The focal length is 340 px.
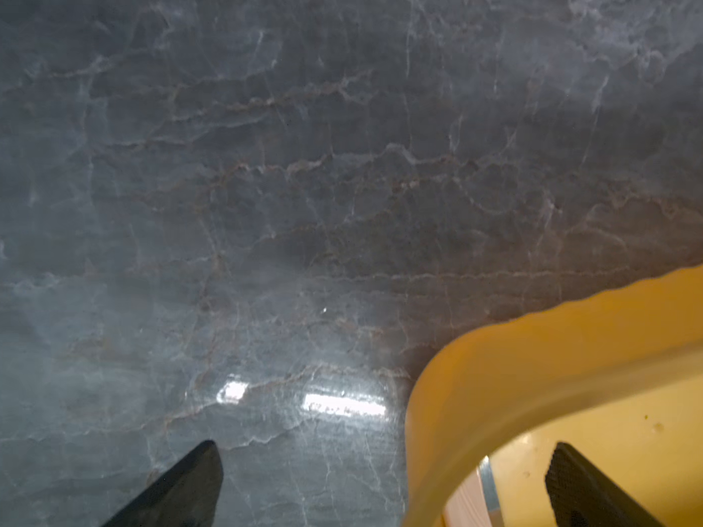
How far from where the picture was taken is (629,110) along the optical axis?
11.6 cm

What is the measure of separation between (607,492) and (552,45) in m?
0.13

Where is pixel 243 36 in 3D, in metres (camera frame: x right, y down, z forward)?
(-0.035, -0.069, 0.114)

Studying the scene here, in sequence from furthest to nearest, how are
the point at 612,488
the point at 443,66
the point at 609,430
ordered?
1. the point at 609,430
2. the point at 443,66
3. the point at 612,488

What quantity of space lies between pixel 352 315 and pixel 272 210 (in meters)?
0.05

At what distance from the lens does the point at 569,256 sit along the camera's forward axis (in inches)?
5.04

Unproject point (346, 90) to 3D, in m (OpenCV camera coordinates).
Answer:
(-0.001, -0.056, 0.117)

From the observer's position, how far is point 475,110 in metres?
0.12

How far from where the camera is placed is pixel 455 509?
14.1 centimetres

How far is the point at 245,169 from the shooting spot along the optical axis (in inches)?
4.84

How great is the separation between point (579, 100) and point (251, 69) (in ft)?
0.38

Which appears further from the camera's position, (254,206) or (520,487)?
(520,487)

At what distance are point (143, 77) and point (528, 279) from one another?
0.502 feet

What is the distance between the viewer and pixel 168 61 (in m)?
0.12

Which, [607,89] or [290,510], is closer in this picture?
[607,89]

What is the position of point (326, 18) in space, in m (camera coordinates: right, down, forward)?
(-0.008, -0.075, 0.112)

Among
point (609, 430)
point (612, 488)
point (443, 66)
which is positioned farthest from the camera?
point (609, 430)

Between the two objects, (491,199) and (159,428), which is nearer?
(491,199)

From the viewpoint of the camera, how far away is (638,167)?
0.12 meters

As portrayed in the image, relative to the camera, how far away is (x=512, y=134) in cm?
11.9

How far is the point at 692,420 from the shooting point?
141 mm

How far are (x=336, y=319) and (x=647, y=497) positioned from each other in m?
0.17

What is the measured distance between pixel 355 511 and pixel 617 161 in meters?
0.18
